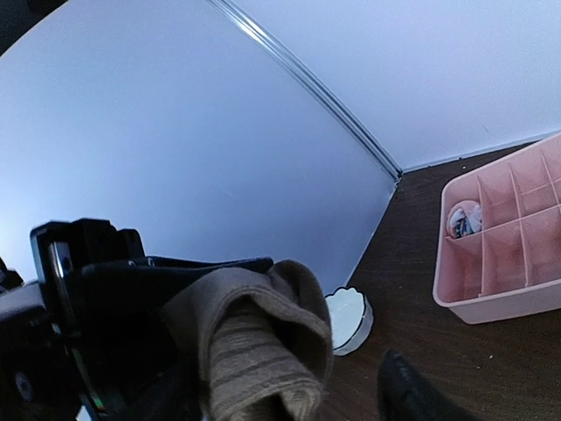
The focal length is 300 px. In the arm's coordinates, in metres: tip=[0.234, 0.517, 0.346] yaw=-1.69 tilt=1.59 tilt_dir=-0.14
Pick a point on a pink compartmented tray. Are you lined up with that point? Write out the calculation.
Pink compartmented tray: at (500, 272)
Spot straight below the gripper: (289, 367)
Offset right in the picture ≈ 0.117 m
Offset up in the picture ≈ 0.225 m
Picture right, in the arm's axes = (cos(yaw), sin(yaw)) = (cos(-1.69), sin(-1.69)) = (-0.119, -0.993)
Picture up, in the arm's axes = (-sin(yaw), cos(yaw)) = (0.993, -0.119)
Move = offset right · picture right + offset up · picture up = 0.117 · (-0.119, -0.993) + 0.225 · (0.993, -0.119) = (0.210, -0.143) m
Goal = tip + move = (0.234, 0.517) + (0.210, -0.143) = (0.444, 0.374) m
Length of the move = √(0.210² + (-0.143)²) = 0.254 m
Lined up (within 0.02 m)? 0.254 ≥ 0.02, so no
